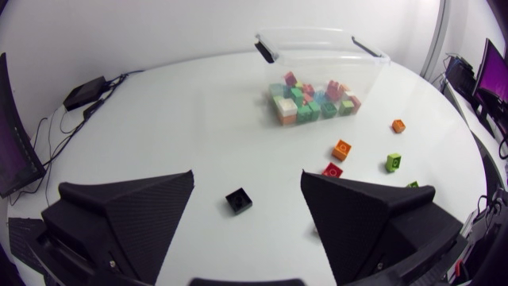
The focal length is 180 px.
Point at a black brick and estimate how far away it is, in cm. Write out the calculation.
Pixel: (239, 201)
Edge pixels: (230, 206), (248, 196)
Span in pixels = √((248 - 230)² + (206 - 196)²) = 21 px
Real span ≈ 3.2 cm
Depth = focal length · real span / span in pixels = 180 · 3.2 / 21 = 27.4 cm
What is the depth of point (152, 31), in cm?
56.0
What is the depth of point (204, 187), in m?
0.307
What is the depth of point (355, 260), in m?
0.046
